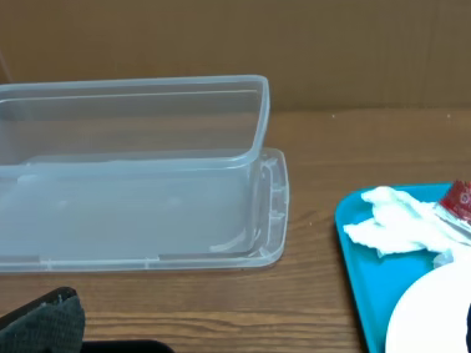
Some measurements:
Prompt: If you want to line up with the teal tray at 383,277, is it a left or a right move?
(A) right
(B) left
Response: (A) right

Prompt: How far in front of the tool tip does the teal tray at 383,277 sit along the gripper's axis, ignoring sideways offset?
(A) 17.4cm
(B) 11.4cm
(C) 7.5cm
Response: (A) 17.4cm

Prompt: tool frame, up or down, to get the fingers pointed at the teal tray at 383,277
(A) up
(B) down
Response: (B) down

